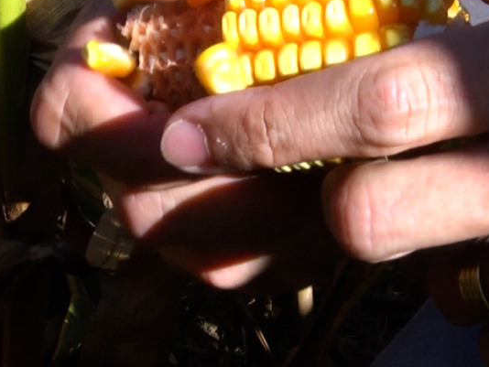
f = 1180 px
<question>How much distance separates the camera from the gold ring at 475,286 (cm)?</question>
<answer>28.9cm</answer>
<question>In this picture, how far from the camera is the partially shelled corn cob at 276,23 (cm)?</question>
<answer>28.1cm</answer>
